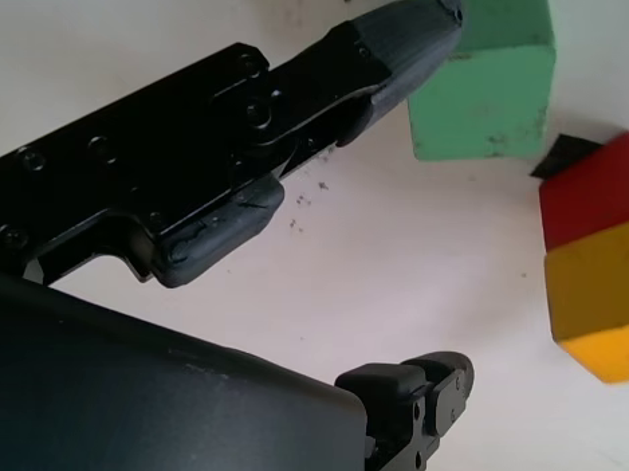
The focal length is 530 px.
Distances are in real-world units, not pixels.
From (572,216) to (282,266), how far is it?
0.196 meters

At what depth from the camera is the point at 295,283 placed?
0.388 meters

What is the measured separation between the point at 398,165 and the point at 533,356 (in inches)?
9.12

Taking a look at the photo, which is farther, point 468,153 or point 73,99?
point 73,99

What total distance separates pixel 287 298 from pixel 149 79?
0.201m

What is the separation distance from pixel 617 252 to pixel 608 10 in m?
0.093

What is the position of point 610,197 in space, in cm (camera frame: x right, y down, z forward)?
(12.8, -1.6, 22.6)

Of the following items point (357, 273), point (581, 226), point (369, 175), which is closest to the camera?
point (581, 226)

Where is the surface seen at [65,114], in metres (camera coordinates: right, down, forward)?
(-0.135, -0.065, 0.289)

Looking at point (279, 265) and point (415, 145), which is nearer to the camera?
point (415, 145)

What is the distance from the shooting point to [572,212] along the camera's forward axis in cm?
24.1

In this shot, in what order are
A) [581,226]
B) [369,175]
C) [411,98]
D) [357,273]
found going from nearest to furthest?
1. [411,98]
2. [581,226]
3. [369,175]
4. [357,273]

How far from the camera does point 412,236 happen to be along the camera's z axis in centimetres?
32.5

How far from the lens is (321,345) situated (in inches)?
18.15

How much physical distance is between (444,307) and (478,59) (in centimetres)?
24.0

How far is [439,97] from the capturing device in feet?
0.613

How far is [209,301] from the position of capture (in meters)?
0.430

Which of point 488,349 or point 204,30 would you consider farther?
point 488,349

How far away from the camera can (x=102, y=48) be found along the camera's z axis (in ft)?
0.828

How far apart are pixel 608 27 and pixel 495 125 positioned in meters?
0.065

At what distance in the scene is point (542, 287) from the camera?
1.130 feet

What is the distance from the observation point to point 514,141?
0.640ft

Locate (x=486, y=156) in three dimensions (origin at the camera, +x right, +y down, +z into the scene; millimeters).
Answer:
(66, -30, 203)
